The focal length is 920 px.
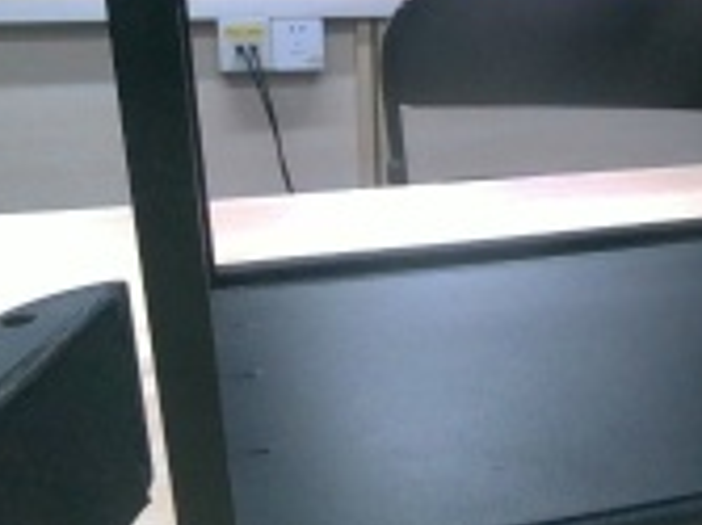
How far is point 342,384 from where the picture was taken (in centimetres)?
26.7

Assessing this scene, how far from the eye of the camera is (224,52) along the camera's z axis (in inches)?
61.92

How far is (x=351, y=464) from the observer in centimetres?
22.4

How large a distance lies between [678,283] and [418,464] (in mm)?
153

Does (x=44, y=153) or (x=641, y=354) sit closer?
(x=641, y=354)

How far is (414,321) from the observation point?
310 millimetres

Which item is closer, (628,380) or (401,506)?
(401,506)

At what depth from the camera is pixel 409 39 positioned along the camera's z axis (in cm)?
105.6

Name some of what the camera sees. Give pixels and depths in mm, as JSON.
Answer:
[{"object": "black chair", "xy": [565, 65], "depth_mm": 1050}]

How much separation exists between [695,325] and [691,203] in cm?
19.8

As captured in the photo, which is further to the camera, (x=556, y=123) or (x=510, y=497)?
(x=556, y=123)

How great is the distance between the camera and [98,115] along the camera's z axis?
1.55m

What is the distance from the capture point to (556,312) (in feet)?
1.01

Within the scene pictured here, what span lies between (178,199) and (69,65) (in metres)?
1.47

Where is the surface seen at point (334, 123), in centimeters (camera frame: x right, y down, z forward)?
(-2.4, -24.6, 164.2)

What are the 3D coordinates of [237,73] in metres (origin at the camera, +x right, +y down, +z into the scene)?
(-0.185, -0.319, 1.585)

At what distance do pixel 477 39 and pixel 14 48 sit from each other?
2.634ft

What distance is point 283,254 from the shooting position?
0.42m
